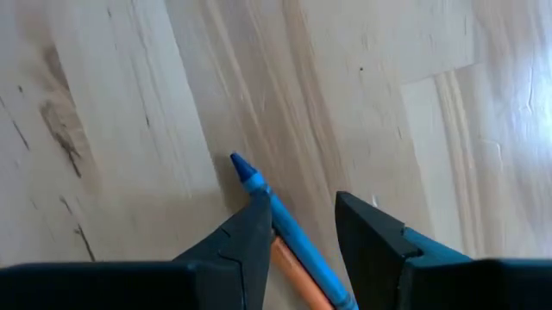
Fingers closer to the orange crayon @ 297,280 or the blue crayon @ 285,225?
Between the blue crayon @ 285,225 and the orange crayon @ 297,280, my fingertips are closest to the blue crayon.
